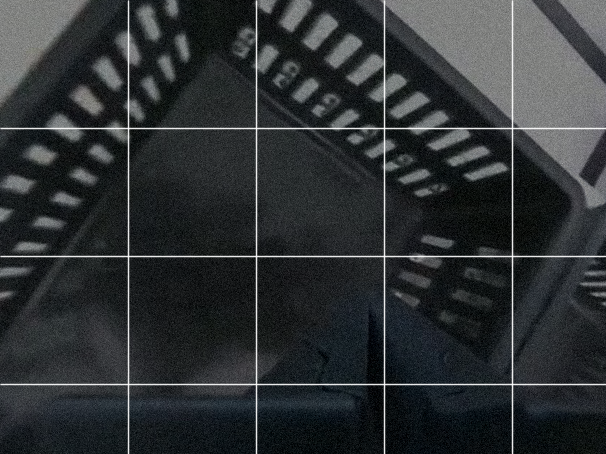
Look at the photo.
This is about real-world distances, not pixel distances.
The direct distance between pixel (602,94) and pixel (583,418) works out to 171.1 cm.
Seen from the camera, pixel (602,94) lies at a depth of 141.1 cm.
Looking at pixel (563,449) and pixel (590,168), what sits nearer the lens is pixel (563,449).
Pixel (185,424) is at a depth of 3.6 cm.
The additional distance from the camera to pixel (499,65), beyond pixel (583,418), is 126.0 cm.
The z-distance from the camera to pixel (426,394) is 6.2 cm.
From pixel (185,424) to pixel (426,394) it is 3.7 cm.
